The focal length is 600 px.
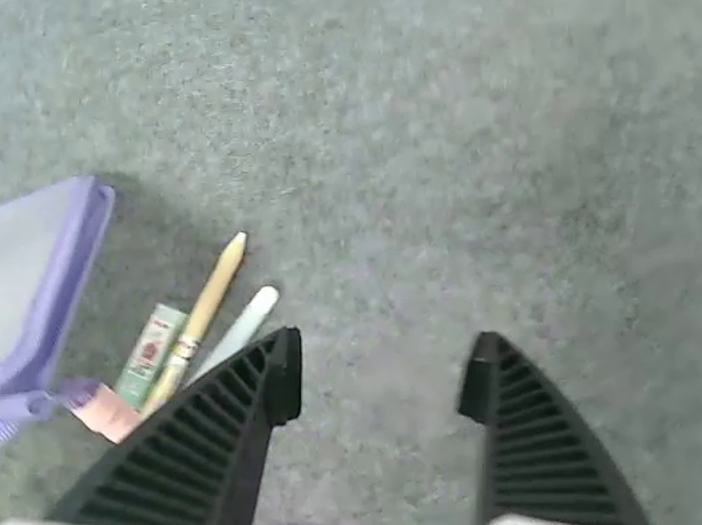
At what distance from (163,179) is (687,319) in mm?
322

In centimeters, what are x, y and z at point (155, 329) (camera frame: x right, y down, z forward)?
(-11.8, 4.0, 36.7)

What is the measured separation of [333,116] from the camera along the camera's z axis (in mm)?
389

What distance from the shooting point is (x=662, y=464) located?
0.995 ft

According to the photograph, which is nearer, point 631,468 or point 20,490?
point 631,468

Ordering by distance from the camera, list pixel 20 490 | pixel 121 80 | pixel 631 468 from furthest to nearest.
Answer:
pixel 121 80 → pixel 20 490 → pixel 631 468

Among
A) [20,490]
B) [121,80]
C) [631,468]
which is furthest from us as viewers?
[121,80]

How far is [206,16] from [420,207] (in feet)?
0.700

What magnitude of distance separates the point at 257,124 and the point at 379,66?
0.292 ft

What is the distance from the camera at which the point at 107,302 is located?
37.7cm

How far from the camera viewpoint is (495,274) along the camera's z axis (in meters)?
0.344

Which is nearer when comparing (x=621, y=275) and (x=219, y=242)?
(x=621, y=275)

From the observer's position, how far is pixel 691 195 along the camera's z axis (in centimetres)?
33.8

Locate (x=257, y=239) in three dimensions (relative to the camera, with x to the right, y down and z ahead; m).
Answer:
(-0.058, -0.014, 0.374)

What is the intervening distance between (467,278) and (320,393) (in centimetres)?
10.6

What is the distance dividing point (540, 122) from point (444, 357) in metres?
0.155

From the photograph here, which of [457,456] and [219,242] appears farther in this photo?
[219,242]

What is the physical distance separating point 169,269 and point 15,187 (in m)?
0.133

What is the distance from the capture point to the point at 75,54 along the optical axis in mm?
438

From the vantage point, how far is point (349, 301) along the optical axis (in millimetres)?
353

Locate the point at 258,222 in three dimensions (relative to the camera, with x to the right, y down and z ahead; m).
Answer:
(-0.058, -0.025, 0.377)

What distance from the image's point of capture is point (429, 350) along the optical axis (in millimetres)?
337

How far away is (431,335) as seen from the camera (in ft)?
1.114
